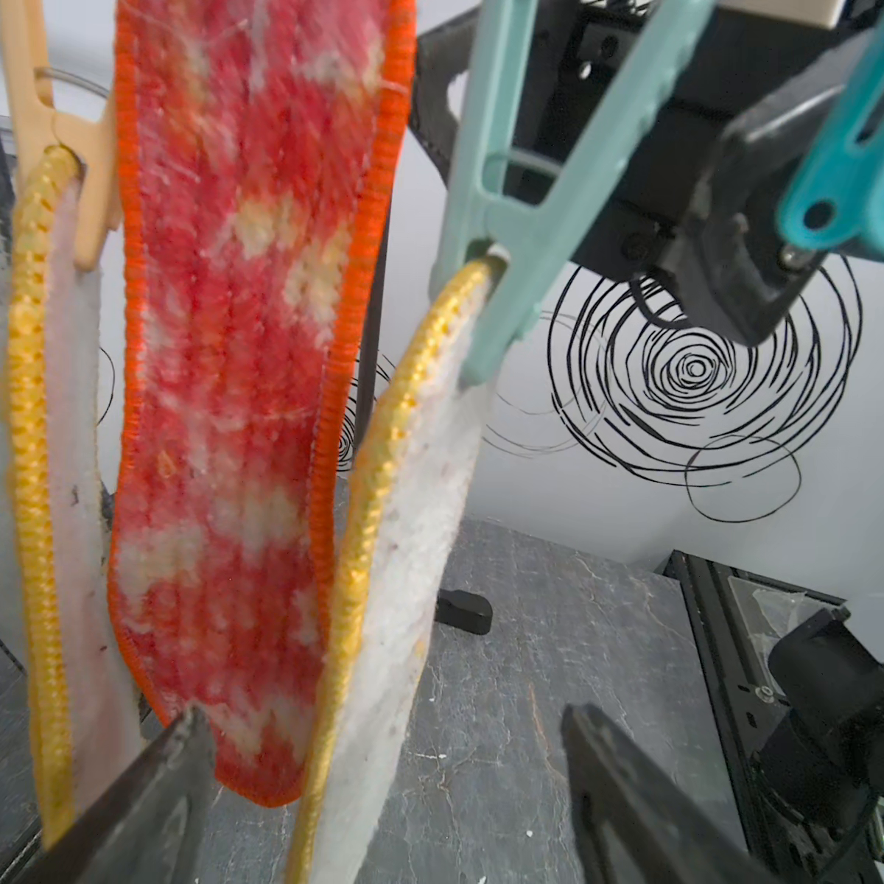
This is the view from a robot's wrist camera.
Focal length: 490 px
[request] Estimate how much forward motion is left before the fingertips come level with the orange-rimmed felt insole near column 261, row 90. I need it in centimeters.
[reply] Roughly 5.2cm
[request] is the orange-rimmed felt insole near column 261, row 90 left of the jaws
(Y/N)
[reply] Y
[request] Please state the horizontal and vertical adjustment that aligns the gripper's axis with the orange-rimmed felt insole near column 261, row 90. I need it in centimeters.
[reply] 2.4cm to the left, 10.3cm up
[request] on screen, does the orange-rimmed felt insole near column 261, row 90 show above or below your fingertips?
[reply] Above
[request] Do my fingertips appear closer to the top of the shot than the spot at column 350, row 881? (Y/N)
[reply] Y
